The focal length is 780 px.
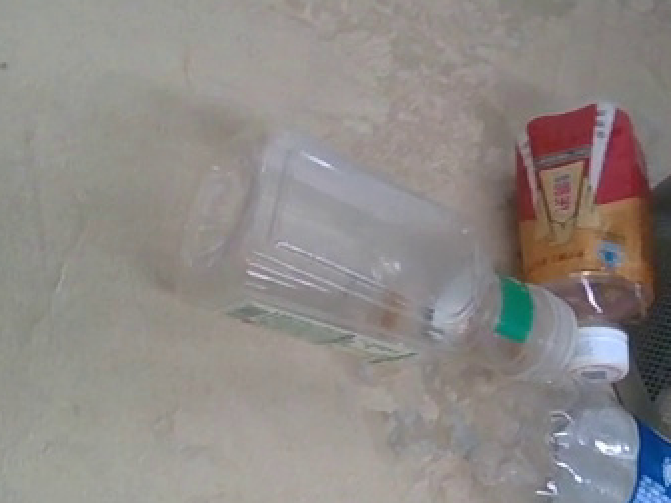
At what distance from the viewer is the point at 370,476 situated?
29.0cm

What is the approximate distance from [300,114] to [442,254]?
0.112 metres

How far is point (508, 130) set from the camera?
424 millimetres

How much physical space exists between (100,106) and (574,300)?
208 mm

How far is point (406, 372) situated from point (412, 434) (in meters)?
0.026

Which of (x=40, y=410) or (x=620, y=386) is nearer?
(x=40, y=410)

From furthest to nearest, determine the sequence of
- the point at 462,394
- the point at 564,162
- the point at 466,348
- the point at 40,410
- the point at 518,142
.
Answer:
the point at 518,142, the point at 564,162, the point at 462,394, the point at 466,348, the point at 40,410

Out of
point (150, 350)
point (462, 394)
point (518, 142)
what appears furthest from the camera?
point (518, 142)

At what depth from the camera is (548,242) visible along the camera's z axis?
34.5cm

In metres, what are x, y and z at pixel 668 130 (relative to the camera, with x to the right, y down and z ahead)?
(0.223, -0.081, 0.509)

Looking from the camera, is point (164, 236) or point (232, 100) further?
point (232, 100)

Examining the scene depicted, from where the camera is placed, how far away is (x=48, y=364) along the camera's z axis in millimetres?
255

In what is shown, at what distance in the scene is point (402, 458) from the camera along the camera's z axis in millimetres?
299

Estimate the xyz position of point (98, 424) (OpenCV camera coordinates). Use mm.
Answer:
(-75, 56, 253)

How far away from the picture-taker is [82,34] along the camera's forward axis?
0.319 meters

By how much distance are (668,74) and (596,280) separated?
284 mm

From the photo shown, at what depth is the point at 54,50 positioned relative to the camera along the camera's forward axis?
30.9 centimetres

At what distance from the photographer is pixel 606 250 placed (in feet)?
1.090

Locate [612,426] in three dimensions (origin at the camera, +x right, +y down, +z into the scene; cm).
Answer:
(10.8, 6.8, 29.4)

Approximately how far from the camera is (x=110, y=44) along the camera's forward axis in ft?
1.061

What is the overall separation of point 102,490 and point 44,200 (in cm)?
10.2

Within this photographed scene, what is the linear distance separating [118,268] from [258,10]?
0.507 feet
